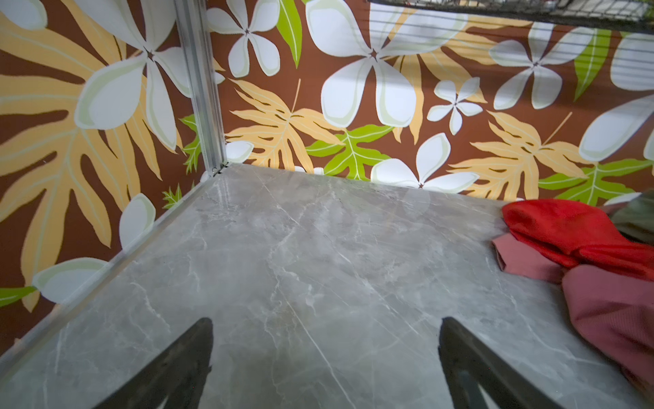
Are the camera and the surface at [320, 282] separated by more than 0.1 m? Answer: Yes.
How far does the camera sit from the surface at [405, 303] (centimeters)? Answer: 26.6 cm.
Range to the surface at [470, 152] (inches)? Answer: 18.8 in.
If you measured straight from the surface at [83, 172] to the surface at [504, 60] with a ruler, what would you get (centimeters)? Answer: 63.9 cm.
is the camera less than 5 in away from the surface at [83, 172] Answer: No.
